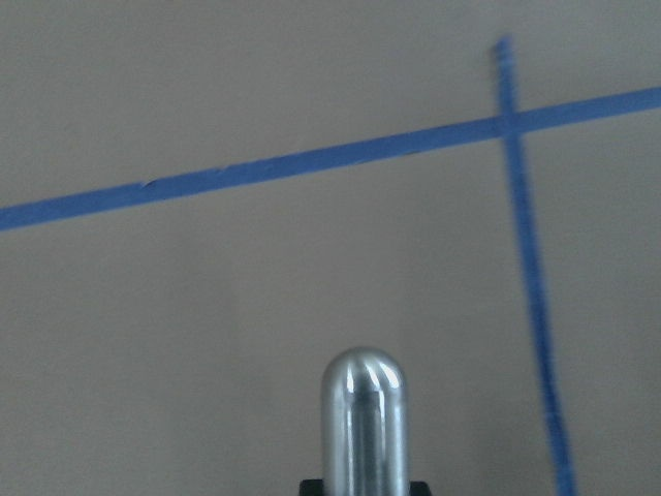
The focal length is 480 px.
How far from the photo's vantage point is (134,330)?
213 millimetres

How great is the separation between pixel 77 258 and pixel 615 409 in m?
0.258

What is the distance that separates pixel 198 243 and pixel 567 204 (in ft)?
0.570

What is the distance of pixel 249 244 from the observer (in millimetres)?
218

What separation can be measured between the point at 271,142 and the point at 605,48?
168mm

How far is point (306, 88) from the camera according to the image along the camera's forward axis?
0.221 m

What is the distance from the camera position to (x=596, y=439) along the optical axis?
0.227 meters

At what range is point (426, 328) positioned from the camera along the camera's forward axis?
223 mm

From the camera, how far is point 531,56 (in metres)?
0.229

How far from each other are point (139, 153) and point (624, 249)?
0.759 ft

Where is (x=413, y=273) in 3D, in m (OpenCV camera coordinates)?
(0.038, 0.010, 0.223)

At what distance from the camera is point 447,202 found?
0.225 m

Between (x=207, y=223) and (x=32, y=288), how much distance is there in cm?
8.1

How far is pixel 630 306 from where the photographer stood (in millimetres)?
230

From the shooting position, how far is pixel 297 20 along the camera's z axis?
0.723 feet

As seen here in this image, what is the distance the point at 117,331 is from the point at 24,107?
10.7 cm

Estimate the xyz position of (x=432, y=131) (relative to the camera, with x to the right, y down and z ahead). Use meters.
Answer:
(0.047, -0.055, 0.224)

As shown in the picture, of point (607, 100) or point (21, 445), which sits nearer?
point (21, 445)

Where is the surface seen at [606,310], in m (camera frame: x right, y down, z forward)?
(0.132, 0.029, 0.229)

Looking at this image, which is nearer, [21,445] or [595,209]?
[21,445]
